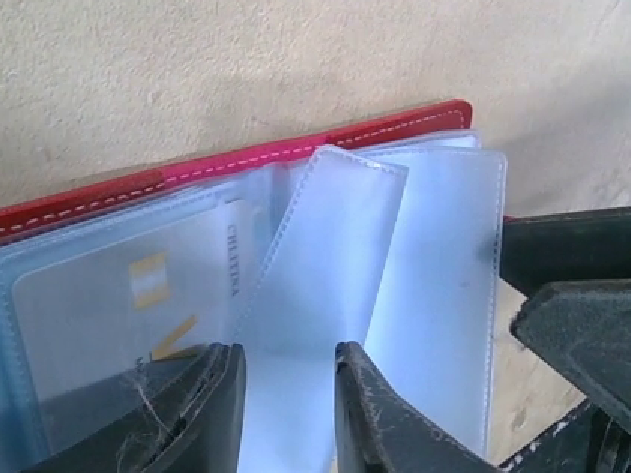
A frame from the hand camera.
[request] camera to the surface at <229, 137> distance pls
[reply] Its depth is about 5.7 inches.
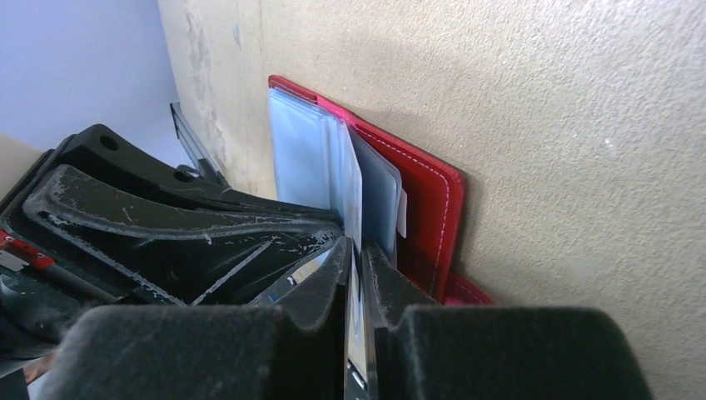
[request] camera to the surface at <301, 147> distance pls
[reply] Its depth is about 7.9 inches.
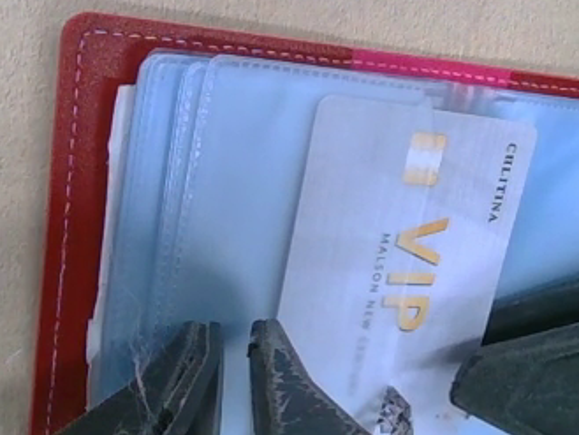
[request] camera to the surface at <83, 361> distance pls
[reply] Its depth is about 5.9 inches.
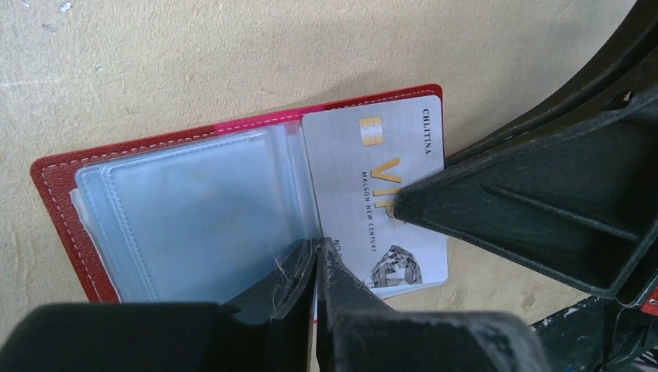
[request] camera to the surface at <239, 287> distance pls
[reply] Its depth is about 5.4 inches.
